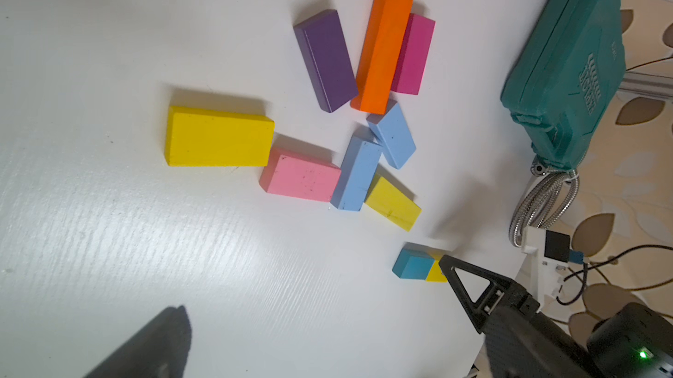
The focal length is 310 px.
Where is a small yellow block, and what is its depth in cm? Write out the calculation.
Position in the image: (211, 139)
Opposite edges: (166, 135), (270, 146)
Size in pixels = √((270 - 166)² + (146 - 135)²) = 105 px
Actual size ≈ 6.0 cm
Depth = focal length · actual size / size in pixels = 310 · 6.0 / 105 = 17.7 cm
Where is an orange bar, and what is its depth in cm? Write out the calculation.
Position in the image: (393, 2)
Opposite edges: (363, 44), (399, 53)
Size in pixels = √((399 - 363)² + (53 - 44)²) = 37 px
Actual size ≈ 3.0 cm
Depth = focal length · actual size / size in pixels = 310 · 3.0 / 37 = 25.1 cm
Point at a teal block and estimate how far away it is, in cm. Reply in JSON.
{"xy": [415, 262], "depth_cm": 36.7}
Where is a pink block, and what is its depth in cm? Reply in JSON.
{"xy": [418, 35], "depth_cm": 25.4}
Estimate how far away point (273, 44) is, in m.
0.199
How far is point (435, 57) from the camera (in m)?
0.297
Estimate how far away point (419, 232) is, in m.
0.379
